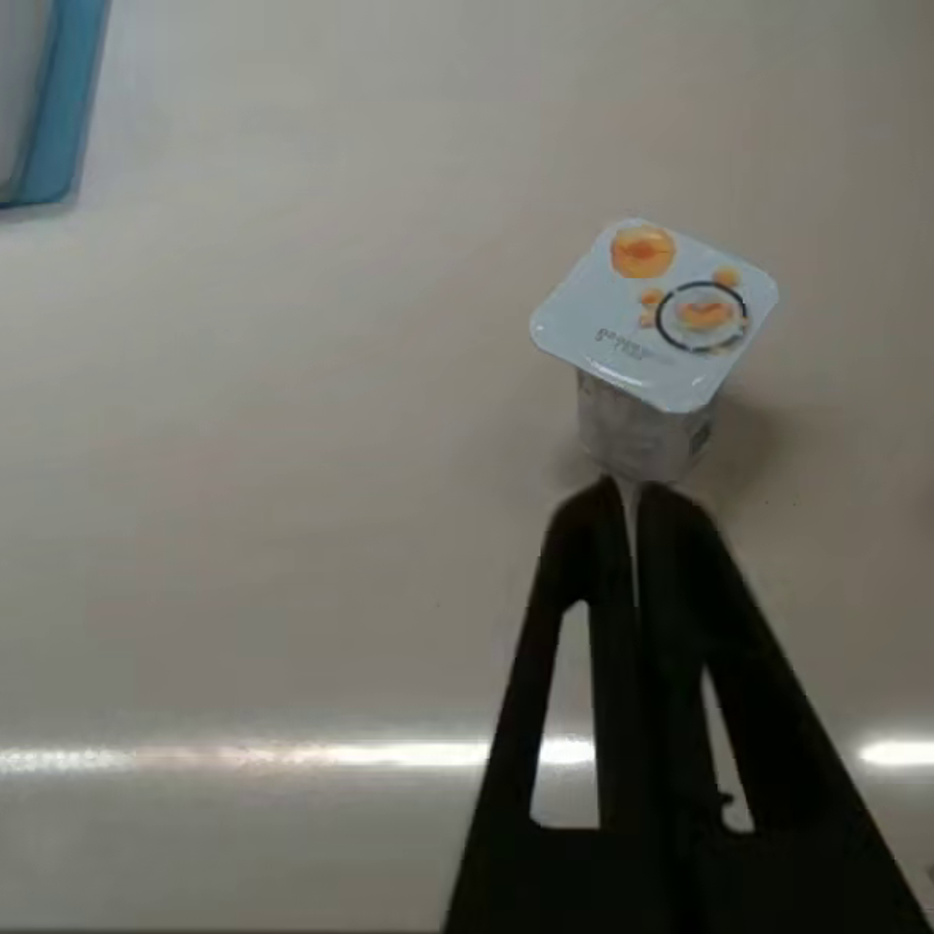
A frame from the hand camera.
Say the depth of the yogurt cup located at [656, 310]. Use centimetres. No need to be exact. 32 centimetres
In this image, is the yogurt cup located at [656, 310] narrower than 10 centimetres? yes
